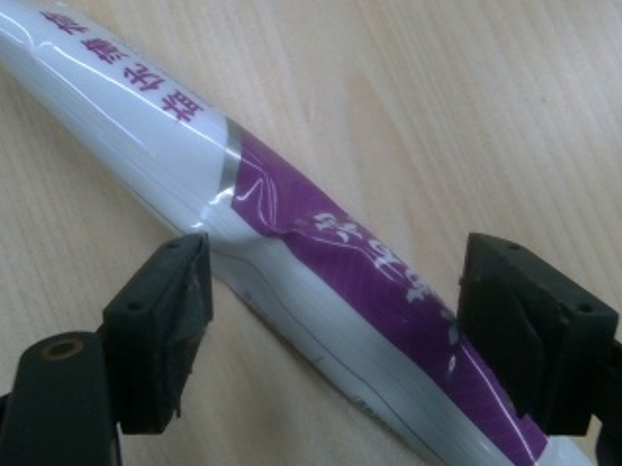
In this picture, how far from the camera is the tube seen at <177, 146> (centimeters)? 10 centimeters
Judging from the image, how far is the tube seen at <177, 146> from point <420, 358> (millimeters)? 78 millimeters
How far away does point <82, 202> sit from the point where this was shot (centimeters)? 12 centimeters
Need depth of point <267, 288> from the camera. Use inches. 4 inches
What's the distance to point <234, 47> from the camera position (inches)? 5 inches
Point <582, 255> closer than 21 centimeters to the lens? yep
